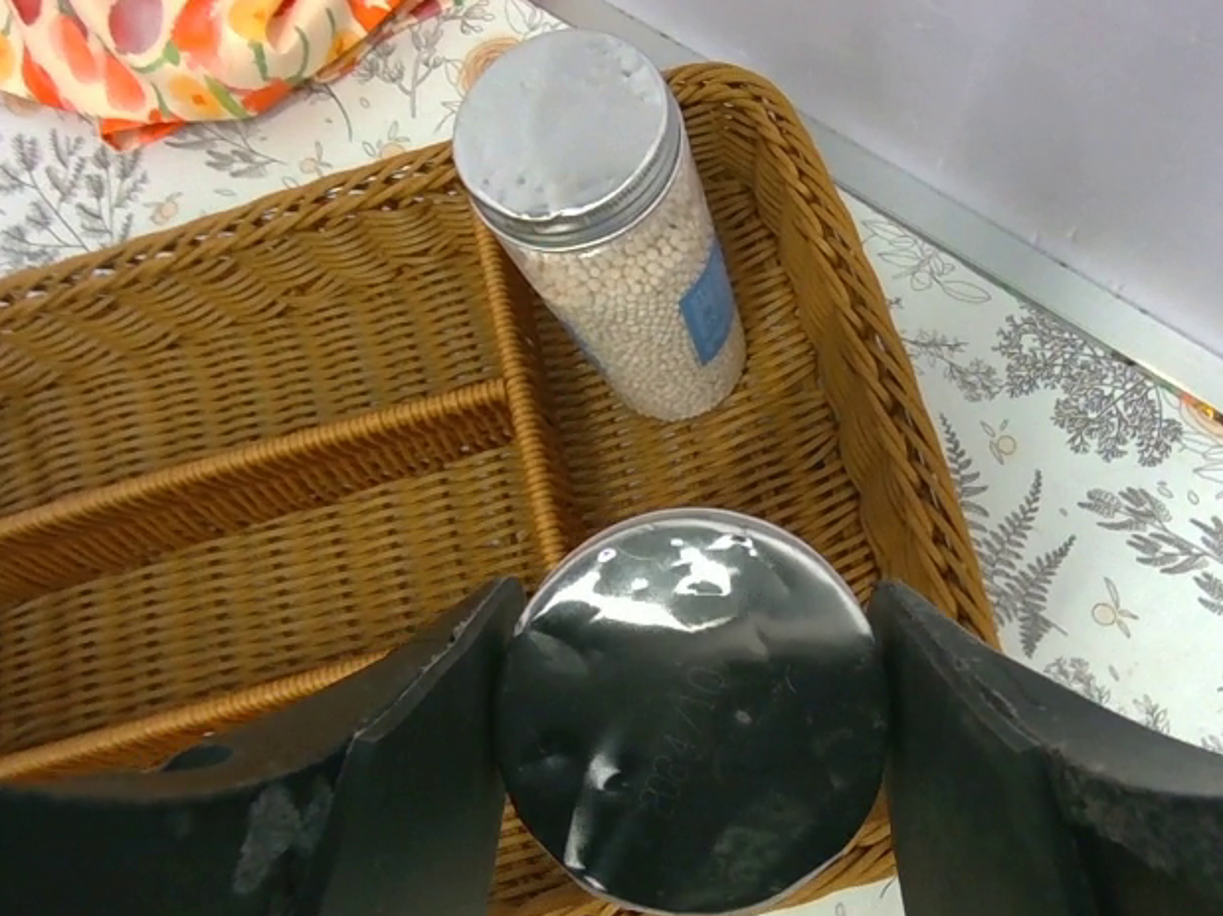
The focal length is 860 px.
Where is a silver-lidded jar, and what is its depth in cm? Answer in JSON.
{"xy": [572, 153], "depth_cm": 21.0}
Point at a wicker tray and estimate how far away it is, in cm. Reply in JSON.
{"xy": [78, 608], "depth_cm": 35.8}
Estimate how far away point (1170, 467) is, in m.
0.330
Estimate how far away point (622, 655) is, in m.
0.119
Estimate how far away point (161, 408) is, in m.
0.376
